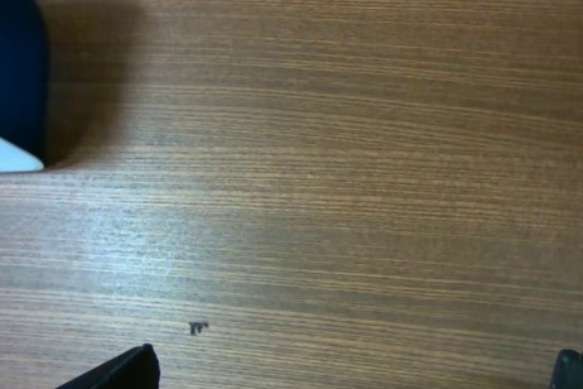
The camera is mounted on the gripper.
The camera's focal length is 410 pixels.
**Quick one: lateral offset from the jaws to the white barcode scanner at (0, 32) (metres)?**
0.19 metres left

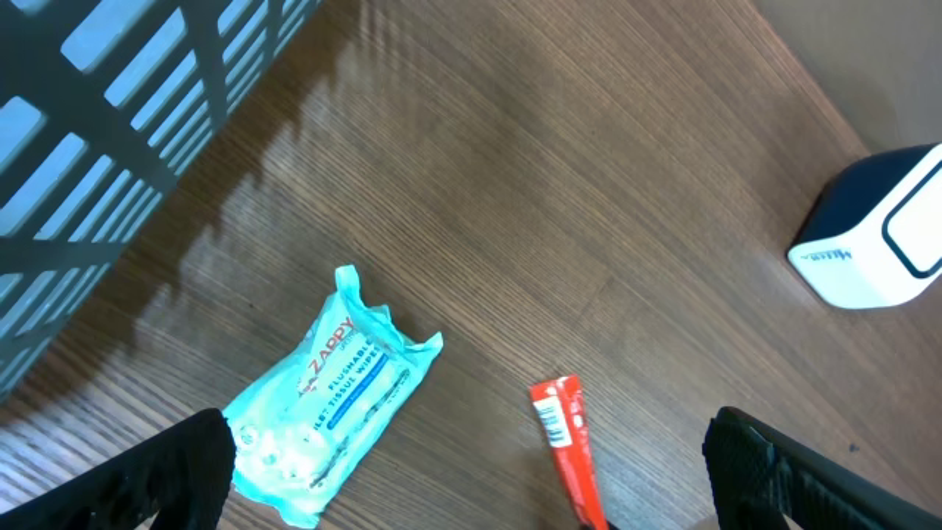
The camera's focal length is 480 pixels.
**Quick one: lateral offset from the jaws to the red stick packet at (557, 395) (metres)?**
0.06 metres right

